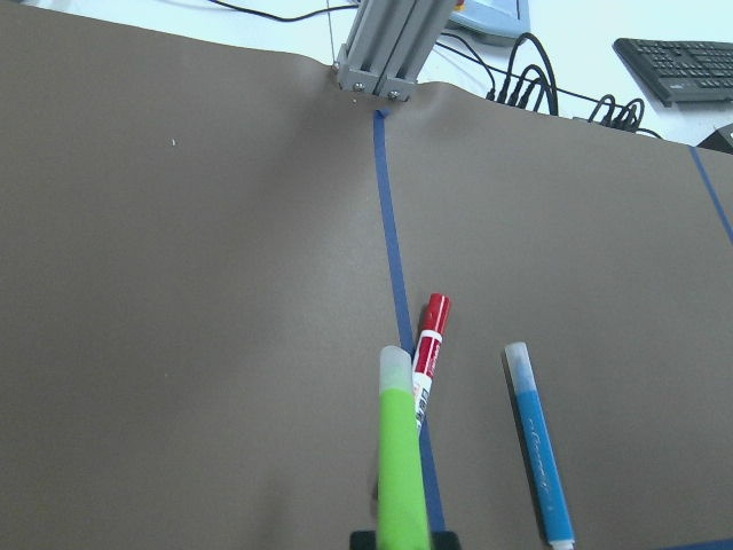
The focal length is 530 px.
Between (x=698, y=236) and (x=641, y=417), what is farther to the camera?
(x=698, y=236)

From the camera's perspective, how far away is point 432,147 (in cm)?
46.1

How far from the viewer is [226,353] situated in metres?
0.317

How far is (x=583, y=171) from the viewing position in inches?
20.30

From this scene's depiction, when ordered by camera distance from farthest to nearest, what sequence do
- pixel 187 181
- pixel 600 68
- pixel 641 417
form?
pixel 600 68 > pixel 641 417 > pixel 187 181

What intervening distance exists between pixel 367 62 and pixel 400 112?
2.28 inches

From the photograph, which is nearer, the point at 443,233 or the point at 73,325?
the point at 73,325

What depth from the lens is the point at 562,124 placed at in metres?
0.541

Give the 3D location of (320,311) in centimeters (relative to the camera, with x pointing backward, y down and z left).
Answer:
(-35.1, 2.2, 3.1)

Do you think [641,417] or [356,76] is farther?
[356,76]

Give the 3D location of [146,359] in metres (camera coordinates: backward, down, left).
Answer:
(-0.301, 0.046, 0.125)

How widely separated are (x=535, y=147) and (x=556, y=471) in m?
0.304

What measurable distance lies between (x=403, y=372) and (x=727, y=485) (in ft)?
1.040

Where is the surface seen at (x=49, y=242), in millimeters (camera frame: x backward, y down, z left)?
(-315, -21, 188)

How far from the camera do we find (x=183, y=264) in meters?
0.336

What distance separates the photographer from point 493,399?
0.361 meters

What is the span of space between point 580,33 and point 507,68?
0.763 feet

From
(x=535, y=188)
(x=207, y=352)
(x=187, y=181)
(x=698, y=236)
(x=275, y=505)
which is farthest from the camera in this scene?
(x=698, y=236)

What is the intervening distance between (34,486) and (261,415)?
11.4 cm

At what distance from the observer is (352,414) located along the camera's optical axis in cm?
32.3

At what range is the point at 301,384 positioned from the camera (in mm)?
322

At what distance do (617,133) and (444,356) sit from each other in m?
0.360

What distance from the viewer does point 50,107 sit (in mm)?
359
